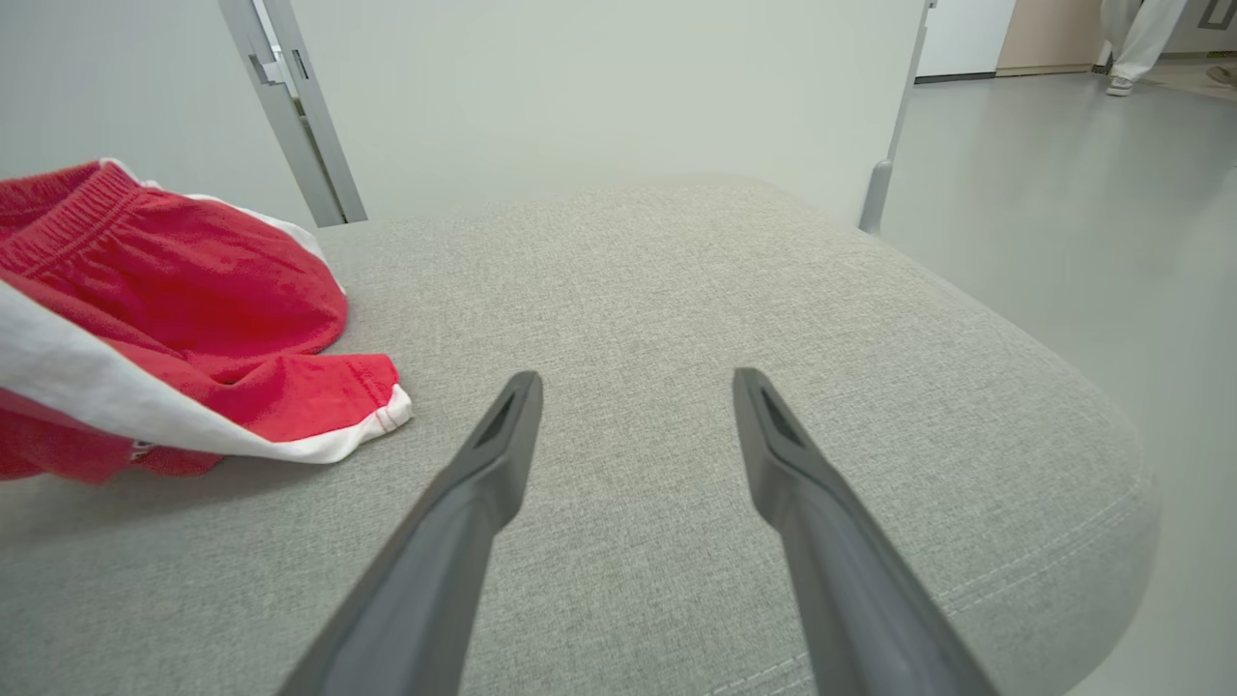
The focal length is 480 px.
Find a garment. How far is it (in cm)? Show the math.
Location: (174, 320)
Edge pixels: (205, 196), (205, 471)
Size in pixels = 471 - 196 = 275 px
Actual size ≈ 13.8 cm
Distance = focal length · actual size / size in pixels = 480 · 13.8 / 275 = 24.1 cm
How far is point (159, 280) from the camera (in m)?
0.222
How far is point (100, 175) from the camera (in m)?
0.214
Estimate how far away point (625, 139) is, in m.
0.791
